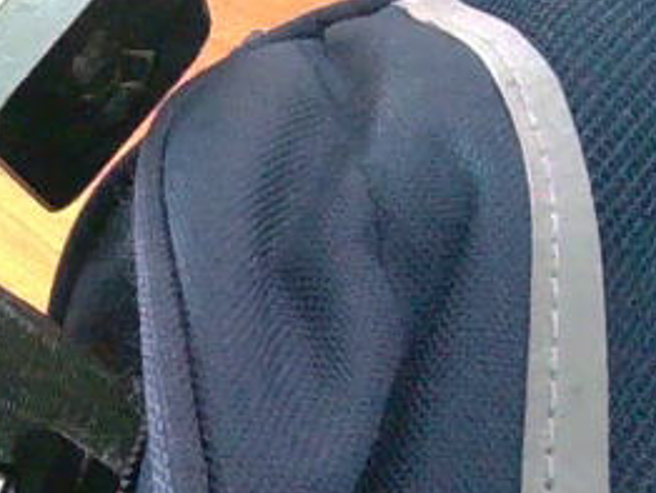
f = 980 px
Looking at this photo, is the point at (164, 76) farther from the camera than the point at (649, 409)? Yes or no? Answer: Yes
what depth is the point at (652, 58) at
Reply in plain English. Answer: The depth of the point at (652, 58) is 16.5 centimeters.
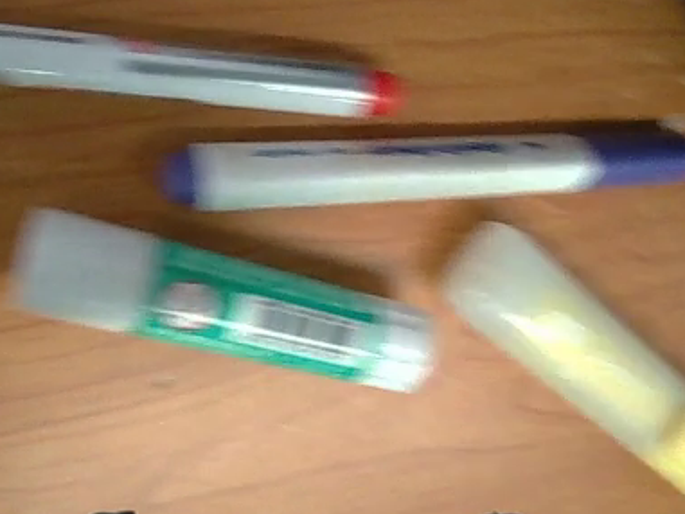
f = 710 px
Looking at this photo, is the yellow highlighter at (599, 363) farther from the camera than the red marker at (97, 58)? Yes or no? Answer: Yes
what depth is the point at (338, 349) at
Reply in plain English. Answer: The depth of the point at (338, 349) is 14.0 centimeters.
